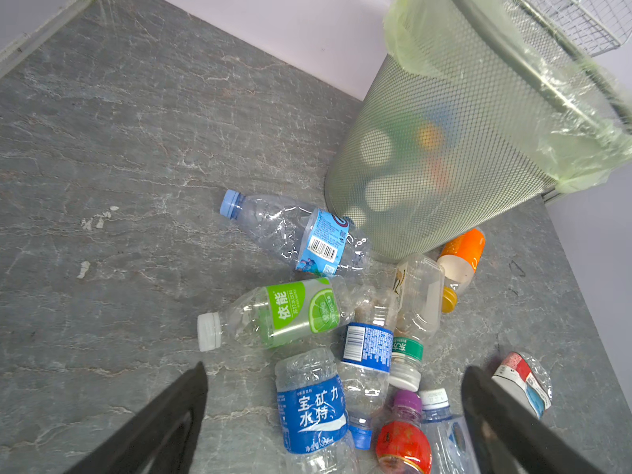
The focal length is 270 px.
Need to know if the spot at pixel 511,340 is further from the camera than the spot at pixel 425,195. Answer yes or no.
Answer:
yes
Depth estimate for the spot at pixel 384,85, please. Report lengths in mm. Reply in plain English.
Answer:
278 mm.
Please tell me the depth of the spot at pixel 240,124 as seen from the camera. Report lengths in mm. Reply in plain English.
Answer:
Estimated at 434 mm.
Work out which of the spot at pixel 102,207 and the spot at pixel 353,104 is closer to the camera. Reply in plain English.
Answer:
The spot at pixel 102,207, I think.
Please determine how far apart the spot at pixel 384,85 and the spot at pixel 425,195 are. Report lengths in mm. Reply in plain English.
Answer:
Looks like 119 mm.
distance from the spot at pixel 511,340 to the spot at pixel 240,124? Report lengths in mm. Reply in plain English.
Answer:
Approximately 581 mm.
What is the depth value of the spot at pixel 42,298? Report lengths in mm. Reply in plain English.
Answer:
That's 255 mm.
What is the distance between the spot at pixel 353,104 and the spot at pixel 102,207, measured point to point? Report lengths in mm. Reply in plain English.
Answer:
Around 489 mm, point to point.
